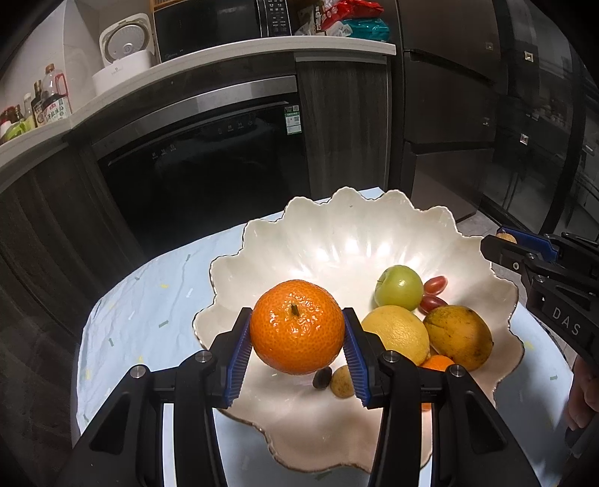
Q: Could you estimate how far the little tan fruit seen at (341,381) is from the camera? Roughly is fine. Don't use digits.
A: fifteen centimetres
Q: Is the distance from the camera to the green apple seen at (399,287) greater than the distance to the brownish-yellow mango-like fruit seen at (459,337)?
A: yes
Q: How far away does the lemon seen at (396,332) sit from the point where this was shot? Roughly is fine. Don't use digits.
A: fifteen centimetres
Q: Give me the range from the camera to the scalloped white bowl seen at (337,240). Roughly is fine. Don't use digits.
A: twenty-eight centimetres
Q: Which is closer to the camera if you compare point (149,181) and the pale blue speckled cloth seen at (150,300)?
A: the pale blue speckled cloth seen at (150,300)
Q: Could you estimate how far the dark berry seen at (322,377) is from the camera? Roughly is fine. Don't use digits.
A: sixteen centimetres
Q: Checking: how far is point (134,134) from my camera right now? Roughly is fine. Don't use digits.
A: forty-two centimetres
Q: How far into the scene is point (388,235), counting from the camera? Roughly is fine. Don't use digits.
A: twenty-seven centimetres
